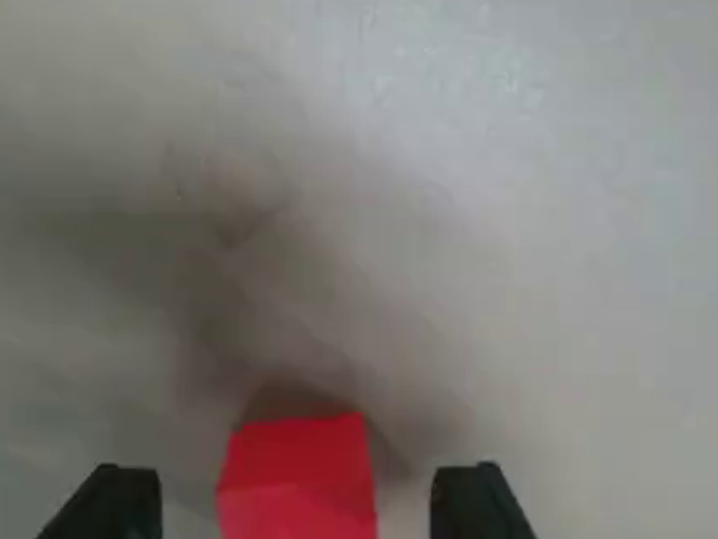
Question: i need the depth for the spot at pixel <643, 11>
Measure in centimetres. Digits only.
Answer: 16.1

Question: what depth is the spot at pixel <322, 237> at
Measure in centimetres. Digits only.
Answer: 16.7

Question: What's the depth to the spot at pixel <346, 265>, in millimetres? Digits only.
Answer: 169

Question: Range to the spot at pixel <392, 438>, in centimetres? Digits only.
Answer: 18.0

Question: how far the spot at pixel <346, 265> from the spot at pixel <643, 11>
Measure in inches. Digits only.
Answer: 3.7

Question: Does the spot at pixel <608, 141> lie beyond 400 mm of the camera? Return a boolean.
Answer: false

